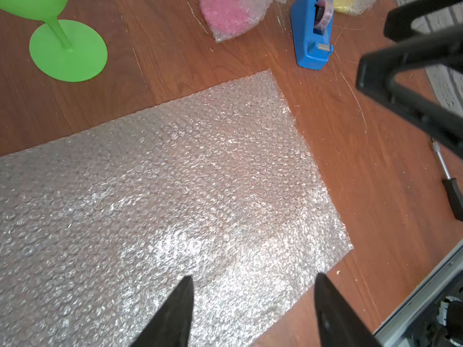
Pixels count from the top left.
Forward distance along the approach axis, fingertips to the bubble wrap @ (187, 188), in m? 0.167m.
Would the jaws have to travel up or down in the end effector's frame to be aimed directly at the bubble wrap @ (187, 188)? Down.
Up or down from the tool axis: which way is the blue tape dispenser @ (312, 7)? Up.
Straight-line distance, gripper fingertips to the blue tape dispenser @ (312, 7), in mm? 373mm.
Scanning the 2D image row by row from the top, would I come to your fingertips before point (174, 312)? Yes.
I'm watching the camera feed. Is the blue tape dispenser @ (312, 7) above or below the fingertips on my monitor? Above.
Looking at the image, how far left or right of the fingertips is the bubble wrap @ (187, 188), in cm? 8.6cm to the left.
